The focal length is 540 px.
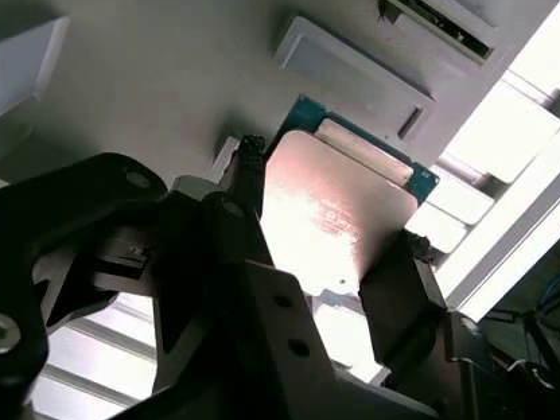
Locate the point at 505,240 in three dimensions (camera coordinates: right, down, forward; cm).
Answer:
(10.0, 1.3, 23.4)

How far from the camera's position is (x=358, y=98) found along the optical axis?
0.632ft

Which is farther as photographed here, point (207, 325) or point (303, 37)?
point (303, 37)

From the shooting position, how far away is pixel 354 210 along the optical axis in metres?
0.144

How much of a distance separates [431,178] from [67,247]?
9.4 cm

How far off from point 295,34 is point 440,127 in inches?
2.59

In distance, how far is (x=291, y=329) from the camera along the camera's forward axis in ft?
0.262

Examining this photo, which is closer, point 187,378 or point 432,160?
point 187,378

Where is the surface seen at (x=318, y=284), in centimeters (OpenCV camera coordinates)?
(1.1, 2.2, 15.5)

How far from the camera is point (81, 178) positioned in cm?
10.0

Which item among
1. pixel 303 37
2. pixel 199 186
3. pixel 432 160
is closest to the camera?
pixel 199 186

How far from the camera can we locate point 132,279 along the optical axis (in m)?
0.104

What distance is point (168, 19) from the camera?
0.620ft

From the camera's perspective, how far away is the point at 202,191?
12.1 cm

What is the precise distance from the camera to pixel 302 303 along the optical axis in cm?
8.8

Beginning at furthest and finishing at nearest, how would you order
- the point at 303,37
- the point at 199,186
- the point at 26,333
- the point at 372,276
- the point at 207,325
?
the point at 303,37 → the point at 372,276 → the point at 199,186 → the point at 207,325 → the point at 26,333

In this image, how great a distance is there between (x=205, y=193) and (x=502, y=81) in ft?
0.445

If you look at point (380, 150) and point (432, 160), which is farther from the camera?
point (432, 160)

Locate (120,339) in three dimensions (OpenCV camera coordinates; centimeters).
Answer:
(-8.1, 6.6, 26.9)

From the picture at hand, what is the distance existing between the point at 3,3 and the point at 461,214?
0.631 ft

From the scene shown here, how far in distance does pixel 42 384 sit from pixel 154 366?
6.4 cm

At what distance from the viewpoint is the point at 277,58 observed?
184mm

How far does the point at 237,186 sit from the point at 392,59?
0.095 meters
